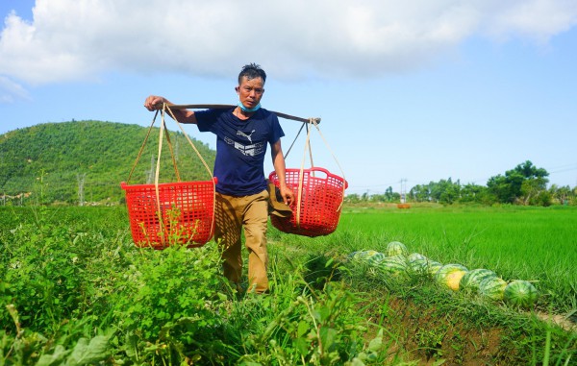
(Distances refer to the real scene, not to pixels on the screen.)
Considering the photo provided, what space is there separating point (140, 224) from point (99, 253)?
2118 mm

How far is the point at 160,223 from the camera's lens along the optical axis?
9.77ft

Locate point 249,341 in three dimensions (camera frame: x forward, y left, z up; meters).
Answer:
(2.27, 0.18, -0.75)

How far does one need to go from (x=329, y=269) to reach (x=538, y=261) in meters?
2.02

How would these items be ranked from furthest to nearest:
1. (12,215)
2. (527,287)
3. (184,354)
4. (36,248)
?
(12,215)
(527,287)
(36,248)
(184,354)

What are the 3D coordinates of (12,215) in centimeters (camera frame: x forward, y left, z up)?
(995, 572, -68)

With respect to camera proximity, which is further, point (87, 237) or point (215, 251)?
point (87, 237)

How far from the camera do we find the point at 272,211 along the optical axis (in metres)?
4.16

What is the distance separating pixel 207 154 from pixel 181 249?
73945mm

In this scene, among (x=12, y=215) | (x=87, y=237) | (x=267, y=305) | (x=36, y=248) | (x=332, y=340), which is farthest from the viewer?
(x=12, y=215)

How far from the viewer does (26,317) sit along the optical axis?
2.26m

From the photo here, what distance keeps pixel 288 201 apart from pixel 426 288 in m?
1.32

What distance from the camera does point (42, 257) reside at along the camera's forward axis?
8.99ft

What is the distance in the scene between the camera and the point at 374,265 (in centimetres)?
451

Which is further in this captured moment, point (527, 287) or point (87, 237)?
point (87, 237)

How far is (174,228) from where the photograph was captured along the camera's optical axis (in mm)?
3057

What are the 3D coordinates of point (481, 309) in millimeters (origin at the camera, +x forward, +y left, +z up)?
(3361, -1348, -887)

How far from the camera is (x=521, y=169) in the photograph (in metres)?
44.6

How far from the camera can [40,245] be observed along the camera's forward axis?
3.08 meters

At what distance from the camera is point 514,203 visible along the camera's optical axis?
41188 millimetres

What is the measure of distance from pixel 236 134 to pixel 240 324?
183 cm

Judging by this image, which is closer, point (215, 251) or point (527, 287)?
point (215, 251)

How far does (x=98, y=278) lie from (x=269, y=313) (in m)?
1.03
